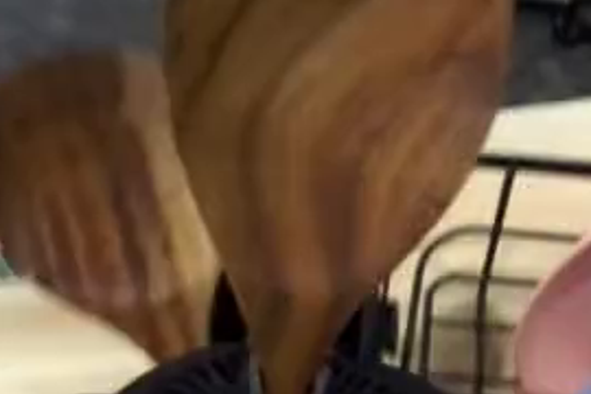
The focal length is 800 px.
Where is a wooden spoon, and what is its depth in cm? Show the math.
Position in the image: (79, 184)
Edges: (46, 59), (126, 334)
Apparent size = √((126 - 46)² + (334 - 59)²) = 286 px
True size ≈ 7.9 cm
Depth = focal length × true size / apparent size = 800 × 7.9 / 286 = 22.1 cm
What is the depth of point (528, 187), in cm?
44.0
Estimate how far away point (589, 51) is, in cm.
156.9
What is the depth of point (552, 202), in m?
0.434
